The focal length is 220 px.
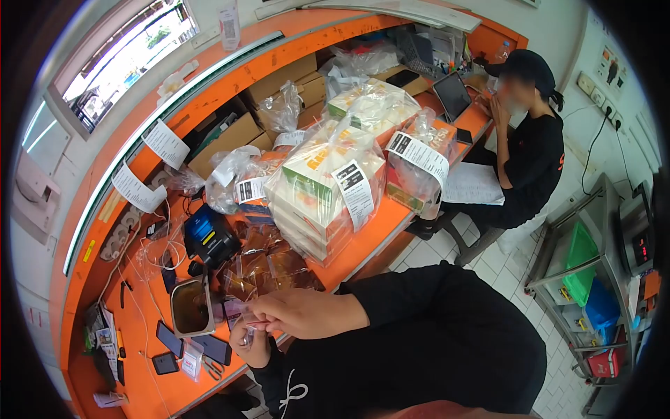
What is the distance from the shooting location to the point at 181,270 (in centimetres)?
57.6

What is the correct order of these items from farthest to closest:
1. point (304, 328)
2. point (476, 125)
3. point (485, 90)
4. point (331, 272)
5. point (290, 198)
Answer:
point (485, 90) > point (476, 125) > point (331, 272) > point (290, 198) > point (304, 328)

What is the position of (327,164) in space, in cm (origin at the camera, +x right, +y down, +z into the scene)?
(-2.1, -10.1, 37.8)

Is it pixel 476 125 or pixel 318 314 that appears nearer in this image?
pixel 318 314

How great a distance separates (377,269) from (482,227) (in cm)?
61.9

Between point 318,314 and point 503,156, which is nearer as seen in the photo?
point 318,314

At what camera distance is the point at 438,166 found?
16.22 inches

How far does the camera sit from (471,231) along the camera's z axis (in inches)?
51.78

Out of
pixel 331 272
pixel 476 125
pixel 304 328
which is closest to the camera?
pixel 304 328

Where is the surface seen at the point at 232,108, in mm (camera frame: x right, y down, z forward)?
(-326, -342, 533)

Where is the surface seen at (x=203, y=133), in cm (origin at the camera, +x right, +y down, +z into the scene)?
(-40.0, -25.7, 50.4)

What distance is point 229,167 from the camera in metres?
0.490

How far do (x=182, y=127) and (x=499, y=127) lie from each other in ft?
3.176

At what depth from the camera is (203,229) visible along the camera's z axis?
1.775ft

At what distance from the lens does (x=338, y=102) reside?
18.02 inches

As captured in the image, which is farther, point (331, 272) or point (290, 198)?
point (331, 272)

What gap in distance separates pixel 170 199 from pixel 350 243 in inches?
30.27

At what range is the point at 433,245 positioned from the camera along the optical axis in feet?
4.311

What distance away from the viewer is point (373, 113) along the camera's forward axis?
0.431 meters

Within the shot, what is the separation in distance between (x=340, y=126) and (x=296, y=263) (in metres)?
0.348

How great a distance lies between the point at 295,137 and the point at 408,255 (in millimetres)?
1005

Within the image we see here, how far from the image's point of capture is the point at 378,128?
1.603ft

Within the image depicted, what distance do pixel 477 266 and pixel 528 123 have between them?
100.2cm
